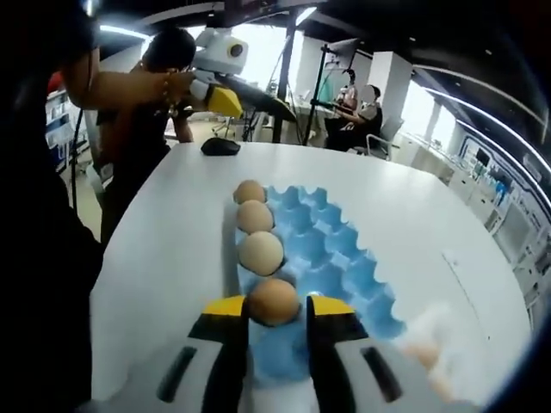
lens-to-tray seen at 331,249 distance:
7.5 inches.
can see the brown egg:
Yes.
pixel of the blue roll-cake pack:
Blue roll-cake pack not visible.
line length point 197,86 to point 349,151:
81.1 inches.
